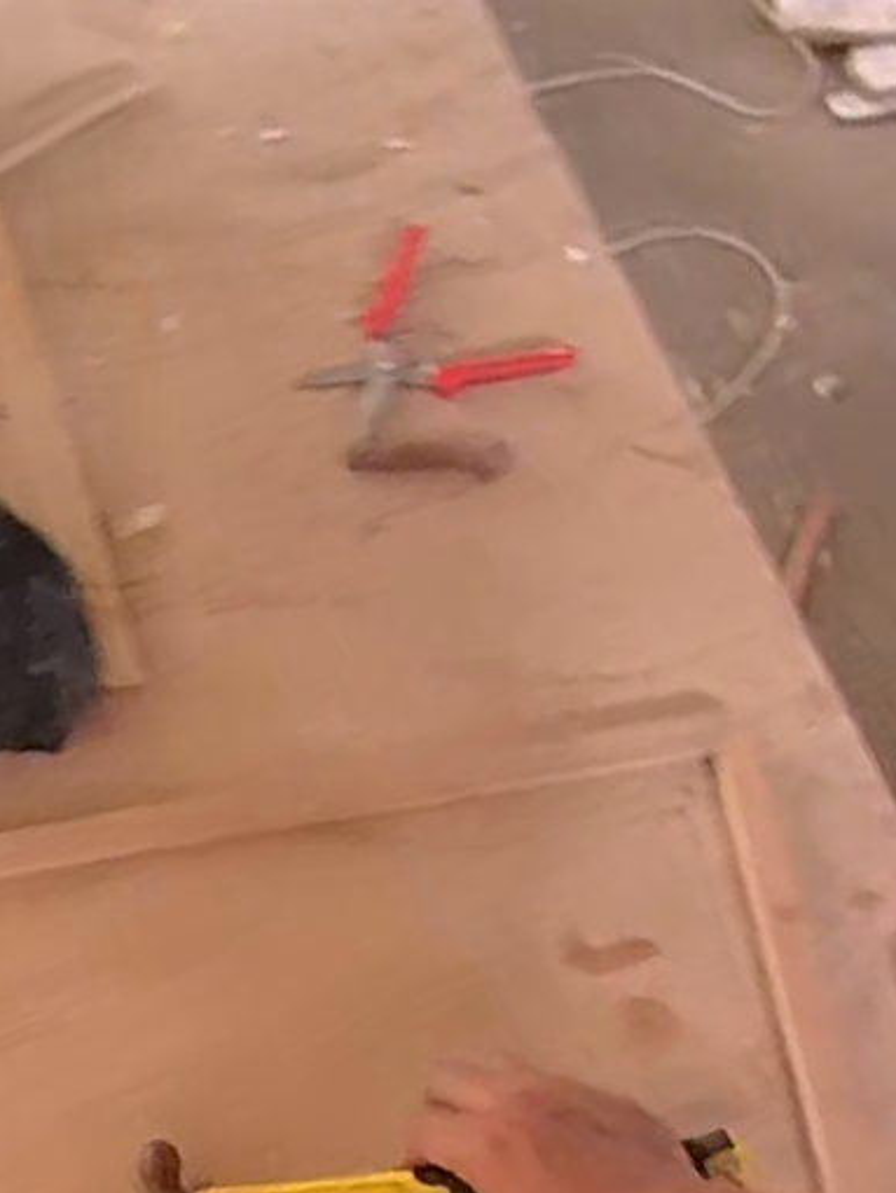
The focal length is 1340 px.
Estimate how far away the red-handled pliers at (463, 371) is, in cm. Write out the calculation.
Opposite edges: (396, 239), (574, 364)
Actual span across the line of sight ≈ 14.5 cm
Apparent span = √((574 − 396)² + (364 − 239)²) = 218 px
Depth = focal length × actual span ÷ apparent span = 1340 × 14.5 ÷ 218 = 89.1 cm
